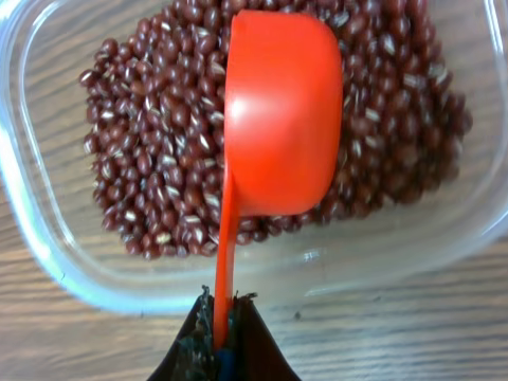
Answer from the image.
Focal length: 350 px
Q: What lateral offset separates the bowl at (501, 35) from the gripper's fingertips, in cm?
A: 10.5 centimetres to the right
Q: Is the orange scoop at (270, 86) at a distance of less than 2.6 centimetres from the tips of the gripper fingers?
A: no
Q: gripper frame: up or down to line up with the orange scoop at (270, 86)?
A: up
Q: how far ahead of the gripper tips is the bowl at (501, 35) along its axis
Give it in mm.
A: 77 millimetres
